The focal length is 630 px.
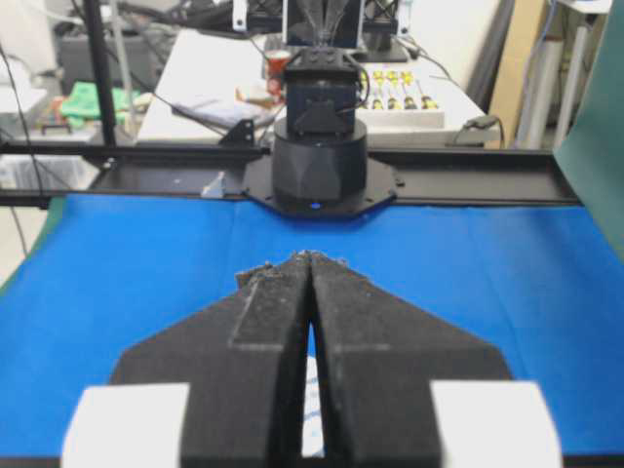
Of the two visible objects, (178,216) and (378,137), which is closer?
(178,216)

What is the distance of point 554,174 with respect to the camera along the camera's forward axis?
2.861 ft

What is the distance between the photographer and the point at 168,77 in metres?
1.326

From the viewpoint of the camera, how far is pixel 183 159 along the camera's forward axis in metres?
0.925

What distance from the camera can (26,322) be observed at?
23.38 inches

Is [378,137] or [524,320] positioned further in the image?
[378,137]

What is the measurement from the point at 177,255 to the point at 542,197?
464 mm

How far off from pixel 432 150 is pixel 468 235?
0.225 m

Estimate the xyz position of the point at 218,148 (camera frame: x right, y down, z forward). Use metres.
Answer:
(-0.130, -0.138, 0.925)

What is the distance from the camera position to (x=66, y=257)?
687 millimetres

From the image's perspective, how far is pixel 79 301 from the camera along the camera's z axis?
620mm

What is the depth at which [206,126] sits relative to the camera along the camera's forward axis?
1.085 meters

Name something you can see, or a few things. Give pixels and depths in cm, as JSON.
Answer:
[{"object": "table", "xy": [450, 90], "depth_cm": 131.4}]

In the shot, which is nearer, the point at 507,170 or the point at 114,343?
the point at 114,343

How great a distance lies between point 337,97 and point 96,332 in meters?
0.363

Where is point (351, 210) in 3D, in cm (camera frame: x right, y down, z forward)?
(5.1, -3.9, 75.0)

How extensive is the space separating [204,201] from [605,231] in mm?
476

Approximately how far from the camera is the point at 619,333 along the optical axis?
576mm
